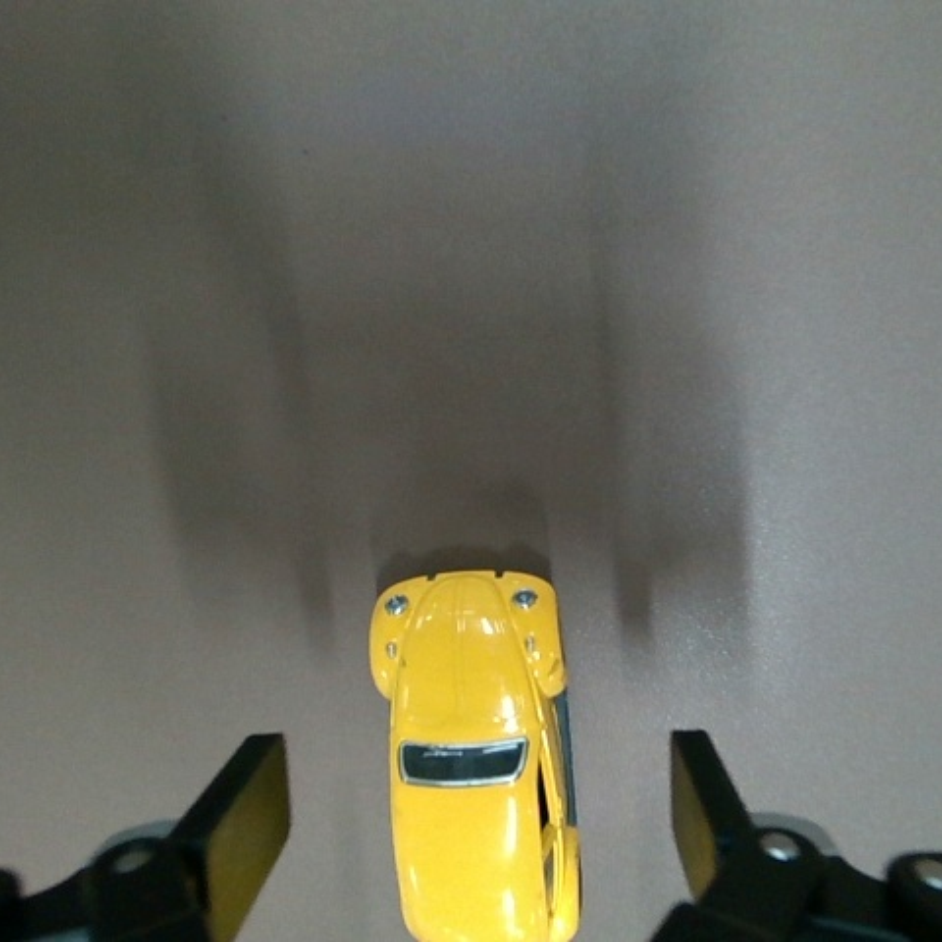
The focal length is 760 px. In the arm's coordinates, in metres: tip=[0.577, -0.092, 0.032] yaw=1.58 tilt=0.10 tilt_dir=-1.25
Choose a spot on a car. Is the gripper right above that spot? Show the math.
Car: at (473, 762)
Spot straight below the gripper: (480, 750)
Offset right in the image ≈ -0.001 m
Offset up in the image ≈ -0.001 m
Image right, in the arm's axes = (cos(yaw), sin(yaw)) = (cos(1.58), sin(1.58)) = (-0.009, 1.000)
Image up, in the arm's axes = (-sin(yaw), cos(yaw)) = (-1.000, -0.009)
Move = offset right × image right + offset up × image up = -0.001 × (-0.009, 1.000) + (-0.001) × (-1.000, -0.009) = (0.001, -0.001) m
Goal = tip + move = (0.577, -0.092) + (0.001, -0.001) = (0.578, -0.093) m
Length of the move = √(0.001² + (-0.001)²) = 0.001 m
Lined up (within 0.02 m)? 0.001 < 0.02, so yes
